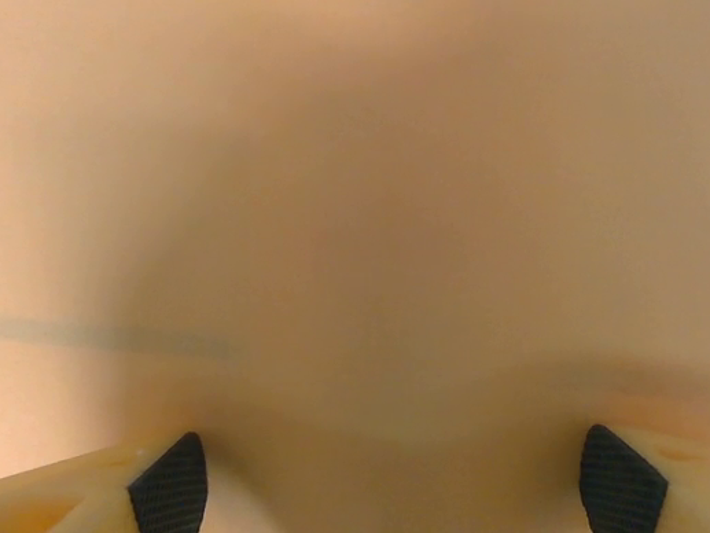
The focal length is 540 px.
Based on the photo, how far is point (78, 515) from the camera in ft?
0.215

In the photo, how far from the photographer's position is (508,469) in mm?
92

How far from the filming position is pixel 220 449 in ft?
0.312

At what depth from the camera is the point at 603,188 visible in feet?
0.268

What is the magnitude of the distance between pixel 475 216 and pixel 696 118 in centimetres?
3.6

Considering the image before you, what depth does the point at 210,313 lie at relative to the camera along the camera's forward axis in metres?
0.090

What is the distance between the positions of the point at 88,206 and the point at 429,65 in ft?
0.191

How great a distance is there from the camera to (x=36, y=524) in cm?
7.2

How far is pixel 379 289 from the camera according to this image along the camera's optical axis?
0.087m

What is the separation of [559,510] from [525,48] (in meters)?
0.077

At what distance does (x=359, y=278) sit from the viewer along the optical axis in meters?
0.087

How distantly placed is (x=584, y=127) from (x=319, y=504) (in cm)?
7.7

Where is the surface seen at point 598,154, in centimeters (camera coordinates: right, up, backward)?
(3.7, 1.7, -8.1)

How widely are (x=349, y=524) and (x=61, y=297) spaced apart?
0.063 metres

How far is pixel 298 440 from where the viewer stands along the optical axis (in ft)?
0.307

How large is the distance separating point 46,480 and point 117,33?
0.065m

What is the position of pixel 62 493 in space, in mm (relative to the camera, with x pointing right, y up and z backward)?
(-38, -29, -72)

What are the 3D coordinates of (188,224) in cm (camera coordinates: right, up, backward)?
(-2.6, 0.7, -8.8)
